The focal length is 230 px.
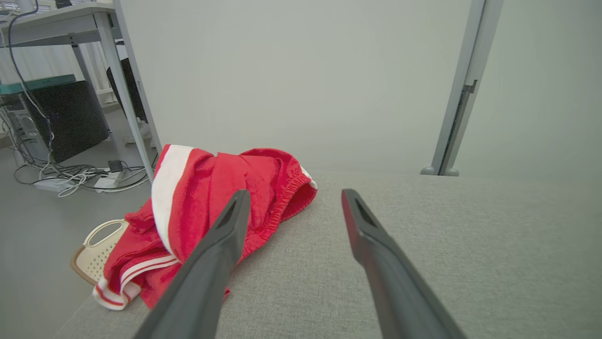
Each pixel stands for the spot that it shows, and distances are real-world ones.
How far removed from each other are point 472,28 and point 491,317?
67.3 cm

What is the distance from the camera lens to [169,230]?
221 mm

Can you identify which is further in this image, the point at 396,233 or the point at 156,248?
the point at 396,233

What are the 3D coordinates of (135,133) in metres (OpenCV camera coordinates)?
(-0.759, -0.213, 1.036)

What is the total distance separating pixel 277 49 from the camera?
65.6 centimetres

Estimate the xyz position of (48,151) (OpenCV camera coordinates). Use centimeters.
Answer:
(-167.4, -18.9, 143.7)

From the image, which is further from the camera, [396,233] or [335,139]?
[335,139]

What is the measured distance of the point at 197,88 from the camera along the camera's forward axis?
0.752 m

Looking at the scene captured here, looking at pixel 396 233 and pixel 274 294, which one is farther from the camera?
pixel 396 233

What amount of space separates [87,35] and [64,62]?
152.5 cm

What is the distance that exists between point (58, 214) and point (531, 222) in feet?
5.409

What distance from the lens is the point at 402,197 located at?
1.180 feet

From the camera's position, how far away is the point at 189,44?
688 millimetres

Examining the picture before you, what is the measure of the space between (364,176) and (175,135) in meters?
0.744

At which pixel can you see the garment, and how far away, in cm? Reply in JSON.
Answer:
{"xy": [211, 198], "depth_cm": 24.9}

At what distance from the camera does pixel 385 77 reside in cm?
64.4

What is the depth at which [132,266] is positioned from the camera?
8.91 inches

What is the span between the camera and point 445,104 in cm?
65.1
